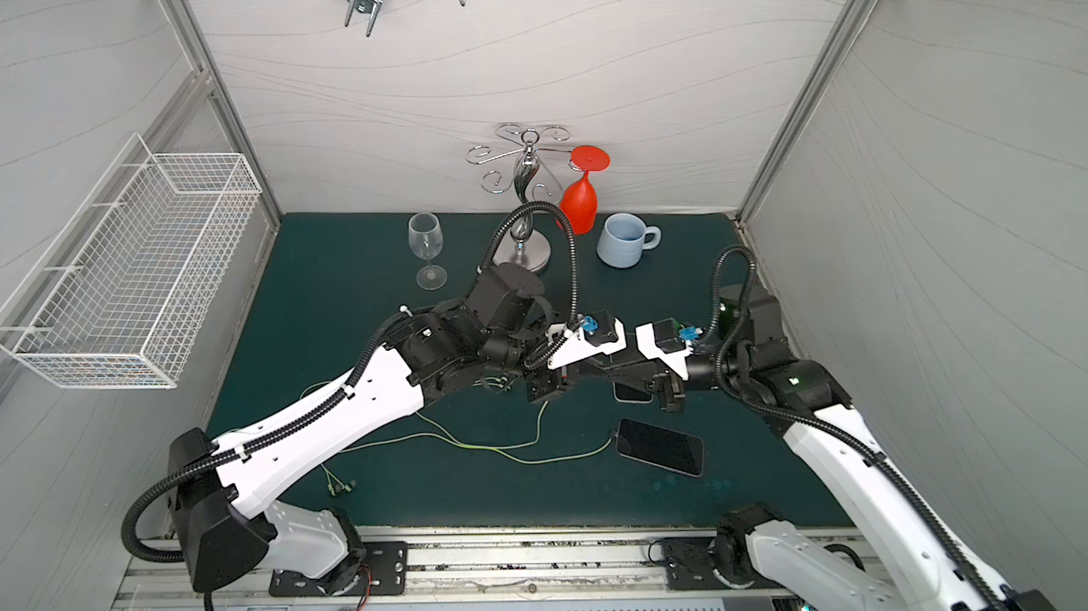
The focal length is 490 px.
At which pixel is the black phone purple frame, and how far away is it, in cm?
(640, 439), 87.5 cm
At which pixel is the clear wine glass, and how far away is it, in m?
(424, 230), 0.990 m
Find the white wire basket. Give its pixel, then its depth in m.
(125, 294), 0.697 m
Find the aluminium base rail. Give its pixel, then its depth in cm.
(448, 569), 76.4 cm
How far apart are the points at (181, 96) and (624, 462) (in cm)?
102.1
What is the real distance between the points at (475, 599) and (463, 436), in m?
0.240
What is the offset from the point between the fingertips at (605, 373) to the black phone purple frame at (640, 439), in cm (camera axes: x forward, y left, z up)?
23.0, -11.3, -16.9
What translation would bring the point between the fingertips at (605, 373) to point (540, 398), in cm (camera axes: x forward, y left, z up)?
-5.9, 9.0, -1.7
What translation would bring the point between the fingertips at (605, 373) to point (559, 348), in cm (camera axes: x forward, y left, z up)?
-11.1, 7.5, 5.2
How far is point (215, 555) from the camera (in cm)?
39.7
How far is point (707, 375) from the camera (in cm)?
60.7
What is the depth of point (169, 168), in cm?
79.0
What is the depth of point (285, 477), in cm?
42.5
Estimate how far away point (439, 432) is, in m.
0.881
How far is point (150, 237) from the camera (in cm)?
76.7
